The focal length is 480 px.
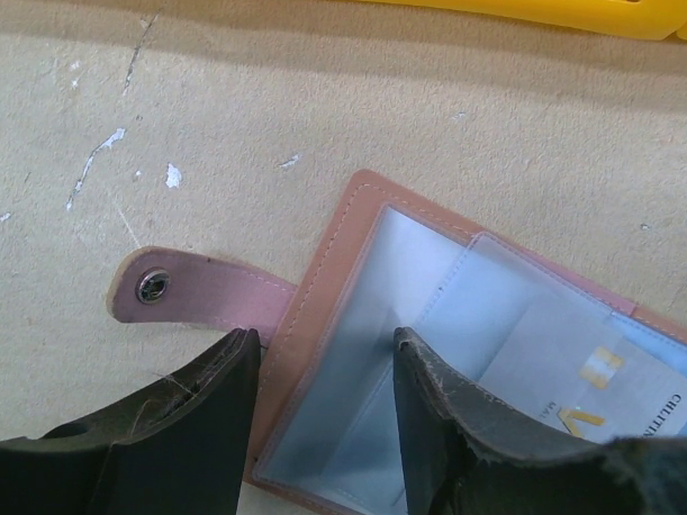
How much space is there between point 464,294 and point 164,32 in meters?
0.125

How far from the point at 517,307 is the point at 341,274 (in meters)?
0.058

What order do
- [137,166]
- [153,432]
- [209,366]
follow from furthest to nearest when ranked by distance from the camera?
[137,166], [209,366], [153,432]

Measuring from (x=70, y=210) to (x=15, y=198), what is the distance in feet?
0.057

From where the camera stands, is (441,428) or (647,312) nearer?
(441,428)

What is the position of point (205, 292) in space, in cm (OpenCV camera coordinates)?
(-4.1, 1.1, 14.5)

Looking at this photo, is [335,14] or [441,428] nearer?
[441,428]

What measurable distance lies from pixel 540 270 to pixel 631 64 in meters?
0.073

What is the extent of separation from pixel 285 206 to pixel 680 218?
129mm

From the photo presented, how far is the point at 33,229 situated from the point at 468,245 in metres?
0.137

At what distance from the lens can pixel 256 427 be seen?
15.4 centimetres

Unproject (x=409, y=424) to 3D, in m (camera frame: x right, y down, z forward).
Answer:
(0.015, 0.037, 0.108)

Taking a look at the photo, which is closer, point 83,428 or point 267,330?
point 83,428

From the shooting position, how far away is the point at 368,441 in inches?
6.11

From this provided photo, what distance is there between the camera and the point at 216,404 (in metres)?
0.097

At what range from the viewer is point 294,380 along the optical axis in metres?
0.154

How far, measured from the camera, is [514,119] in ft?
0.504

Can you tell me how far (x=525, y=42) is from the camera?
0.501ft

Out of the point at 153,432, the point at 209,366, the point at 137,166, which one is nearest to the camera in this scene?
the point at 153,432

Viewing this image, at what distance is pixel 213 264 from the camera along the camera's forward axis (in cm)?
14.4

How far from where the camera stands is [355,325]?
0.154 meters

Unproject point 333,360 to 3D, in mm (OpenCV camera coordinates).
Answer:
(-3, 33, 154)

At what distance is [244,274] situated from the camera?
0.495ft
